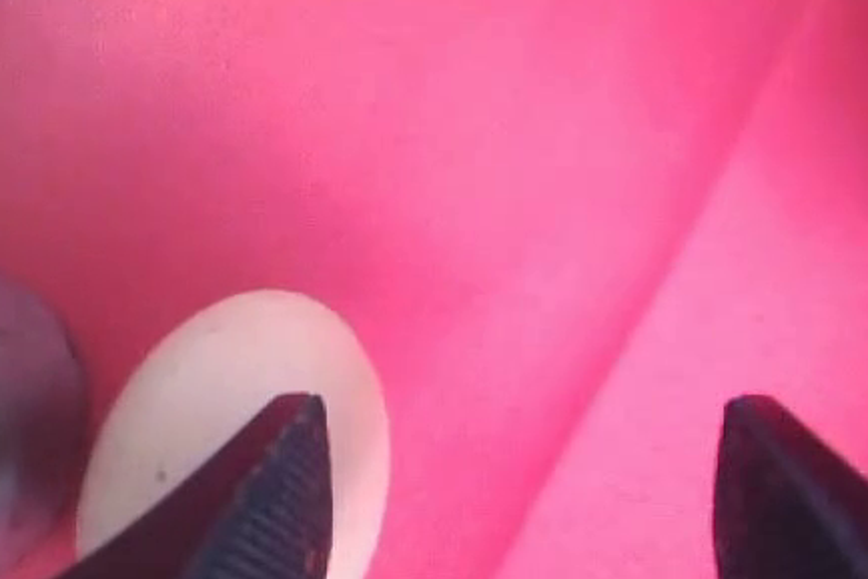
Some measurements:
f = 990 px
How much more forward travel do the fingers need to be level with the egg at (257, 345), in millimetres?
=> 20
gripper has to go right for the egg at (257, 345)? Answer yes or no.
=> No
